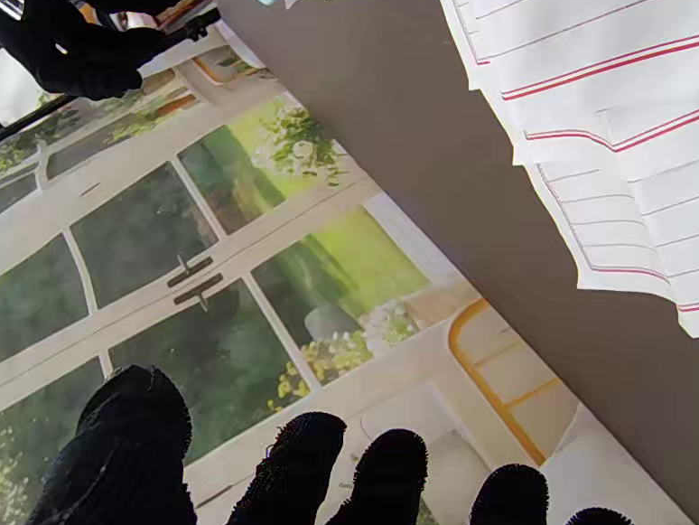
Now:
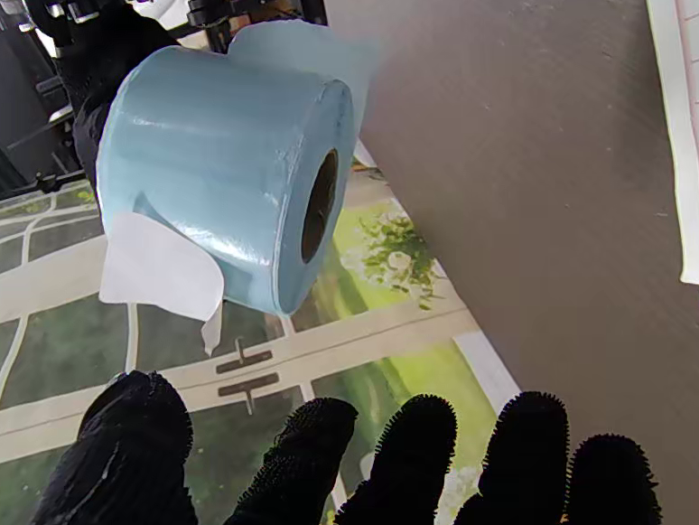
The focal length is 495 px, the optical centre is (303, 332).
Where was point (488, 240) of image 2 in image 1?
[362, 107]
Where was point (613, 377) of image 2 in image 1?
[464, 187]
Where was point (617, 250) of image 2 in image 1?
[435, 83]
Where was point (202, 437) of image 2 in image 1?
[171, 339]
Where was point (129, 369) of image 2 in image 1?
[91, 304]
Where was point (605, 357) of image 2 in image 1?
[455, 173]
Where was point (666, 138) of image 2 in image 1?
out of view
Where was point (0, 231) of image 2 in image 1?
out of view
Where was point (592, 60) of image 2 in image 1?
out of view
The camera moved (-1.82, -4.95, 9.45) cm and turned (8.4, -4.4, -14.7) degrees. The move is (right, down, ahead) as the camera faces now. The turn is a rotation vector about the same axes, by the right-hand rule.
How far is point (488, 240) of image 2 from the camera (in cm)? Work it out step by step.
In image 1: (362, 107)
Lens distortion: small
With the camera's turn undone = (362, 107) rotated by (-8.4, 4.4, 14.7) degrees = (441, 212)
Disparity in x = 441 − 488 = -47 px
Pixels from centre = 441 − 303 = 138 px
Depth = (focal length × move right − pixels from centre × move ahead) ÷ disparity = (495 × (-1.82) − 138 × 9.45) ÷ (-47) = (-900.9 − 1304.1) ÷ (-47) = -2205 ÷ (-47) = 46.9 cm
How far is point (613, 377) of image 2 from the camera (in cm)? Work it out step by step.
In image 1: (464, 187)
Lens distortion: small
With the camera's turn undone = (464, 187) rotated by (-8.4, 4.4, 14.7) degrees = (525, 309)
Disparity in x = 525 − 613 = -88 px
Pixels from centre = 525 − 303 = 222 px
Depth = (focal length × move right − pixels from centre × move ahead) ÷ disparity = (495 × (-1.82) − 222 × 9.45) ÷ (-88) = (-900.9 − 2097.9) ÷ (-88) = -2998.8 ÷ (-88) = 34.1 cm
